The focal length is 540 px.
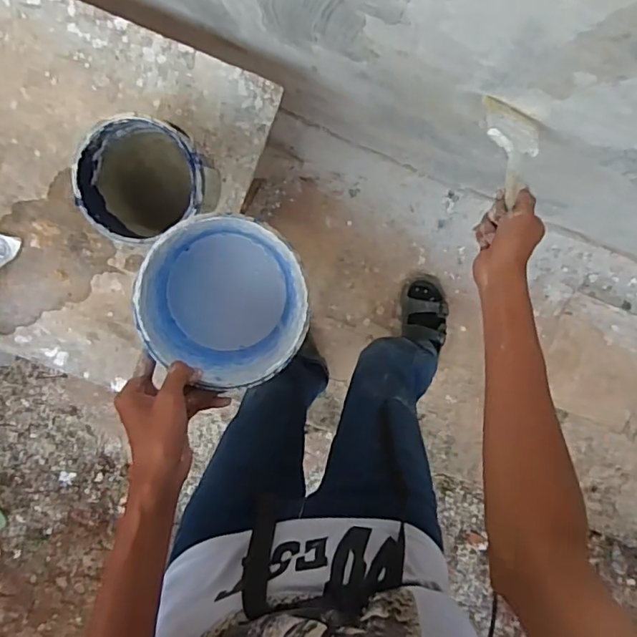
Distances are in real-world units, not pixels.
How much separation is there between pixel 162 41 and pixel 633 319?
4.207ft

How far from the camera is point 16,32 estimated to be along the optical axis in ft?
2.562

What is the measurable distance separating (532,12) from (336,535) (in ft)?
1.658

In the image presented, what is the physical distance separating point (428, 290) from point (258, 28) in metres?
0.758

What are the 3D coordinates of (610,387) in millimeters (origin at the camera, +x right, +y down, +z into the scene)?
(788, 187, 1463)

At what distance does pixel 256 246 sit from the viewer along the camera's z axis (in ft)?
2.157

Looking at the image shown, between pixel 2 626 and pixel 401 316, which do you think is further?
pixel 2 626

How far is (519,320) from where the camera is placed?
52.9 cm

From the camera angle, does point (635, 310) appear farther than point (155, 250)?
Yes

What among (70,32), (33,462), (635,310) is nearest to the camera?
(70,32)

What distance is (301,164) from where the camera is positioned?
1.318 m

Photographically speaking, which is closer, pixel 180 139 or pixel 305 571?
pixel 305 571

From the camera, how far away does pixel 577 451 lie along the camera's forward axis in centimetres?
152.9

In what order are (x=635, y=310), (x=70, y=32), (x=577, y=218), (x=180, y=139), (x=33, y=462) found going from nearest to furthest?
(x=180, y=139)
(x=70, y=32)
(x=577, y=218)
(x=635, y=310)
(x=33, y=462)

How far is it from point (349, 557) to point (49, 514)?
4.643 feet

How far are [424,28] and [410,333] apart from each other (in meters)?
0.873

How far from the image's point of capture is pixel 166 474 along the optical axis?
459mm

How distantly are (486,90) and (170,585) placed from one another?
672 mm

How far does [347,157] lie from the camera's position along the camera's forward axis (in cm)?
130.4

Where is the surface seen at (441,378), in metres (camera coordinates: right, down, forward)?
(0.335, 0.162, 1.467)

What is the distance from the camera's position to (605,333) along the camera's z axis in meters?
1.422

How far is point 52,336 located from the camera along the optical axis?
0.882m

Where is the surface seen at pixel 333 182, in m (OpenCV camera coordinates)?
(0.038, -0.335, 1.335)
